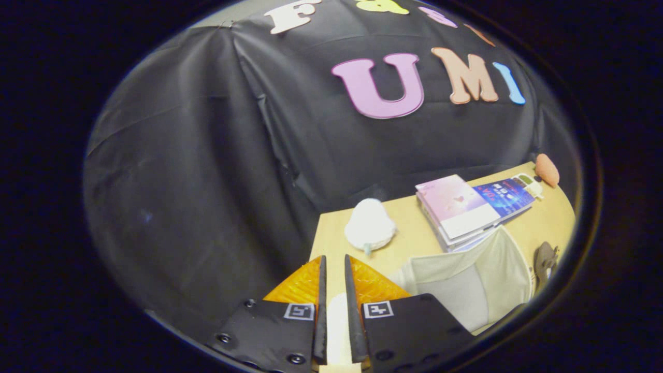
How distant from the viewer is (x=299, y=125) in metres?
0.606

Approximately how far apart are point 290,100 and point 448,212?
675 millimetres

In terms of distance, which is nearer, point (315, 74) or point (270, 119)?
point (315, 74)

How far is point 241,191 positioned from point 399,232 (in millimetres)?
490

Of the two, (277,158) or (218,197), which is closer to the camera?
(218,197)

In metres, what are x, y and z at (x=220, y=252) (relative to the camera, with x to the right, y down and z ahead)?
(-0.289, 0.167, 0.326)

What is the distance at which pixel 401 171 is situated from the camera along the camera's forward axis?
28.15 inches

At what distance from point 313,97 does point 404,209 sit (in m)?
0.577

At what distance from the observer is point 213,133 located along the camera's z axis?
35.4cm

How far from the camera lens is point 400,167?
703mm

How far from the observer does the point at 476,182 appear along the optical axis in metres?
0.496

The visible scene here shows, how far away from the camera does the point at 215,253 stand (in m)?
0.312

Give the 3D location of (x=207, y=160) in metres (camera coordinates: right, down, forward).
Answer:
(-0.331, -0.097, 0.336)

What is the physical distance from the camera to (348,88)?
518mm

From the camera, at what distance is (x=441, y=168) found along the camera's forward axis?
0.678 meters

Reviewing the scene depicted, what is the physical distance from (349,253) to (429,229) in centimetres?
25.0

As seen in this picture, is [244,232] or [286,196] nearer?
[244,232]
